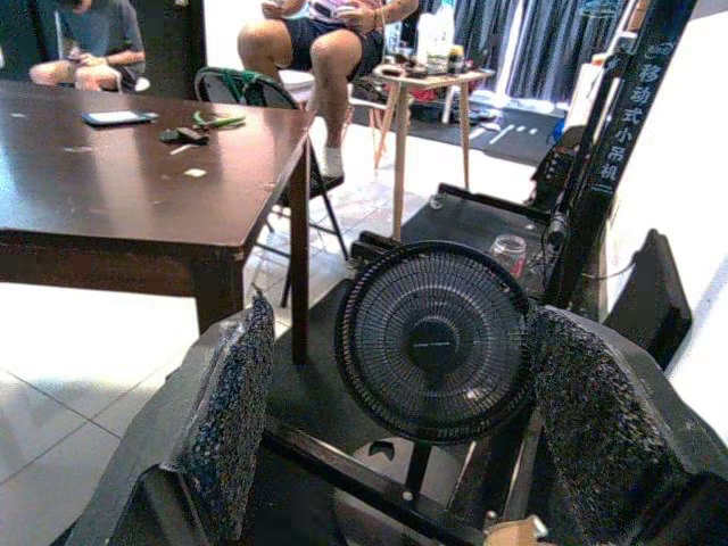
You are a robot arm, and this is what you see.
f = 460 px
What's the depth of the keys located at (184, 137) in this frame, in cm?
Around 78.1 cm.
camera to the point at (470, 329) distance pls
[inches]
Roughly 29.3 in from the viewpoint.
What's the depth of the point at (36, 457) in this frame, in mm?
I'd estimate 1009 mm.
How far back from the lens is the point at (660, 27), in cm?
Its depth is about 74.1 cm.
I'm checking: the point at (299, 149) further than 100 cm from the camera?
no
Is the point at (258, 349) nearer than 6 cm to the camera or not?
no
